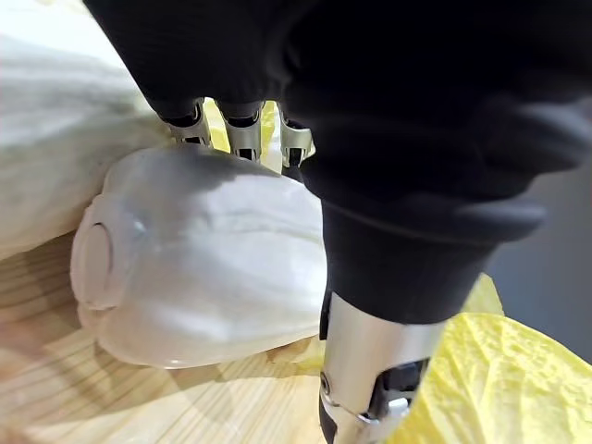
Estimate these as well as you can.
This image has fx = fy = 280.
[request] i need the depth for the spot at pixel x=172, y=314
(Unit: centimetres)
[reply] The camera is 10.4 cm from the spot at pixel x=172, y=314.
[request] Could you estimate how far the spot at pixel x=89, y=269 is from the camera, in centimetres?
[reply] 10.6 cm from the camera.
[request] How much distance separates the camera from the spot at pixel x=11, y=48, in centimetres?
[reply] 9.7 cm from the camera.
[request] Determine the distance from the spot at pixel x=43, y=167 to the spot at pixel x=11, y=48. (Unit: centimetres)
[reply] It's about 4.3 cm.
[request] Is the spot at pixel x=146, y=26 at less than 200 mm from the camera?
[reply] Yes
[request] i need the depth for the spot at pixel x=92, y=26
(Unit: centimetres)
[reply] Roughly 11.2 cm from the viewpoint.
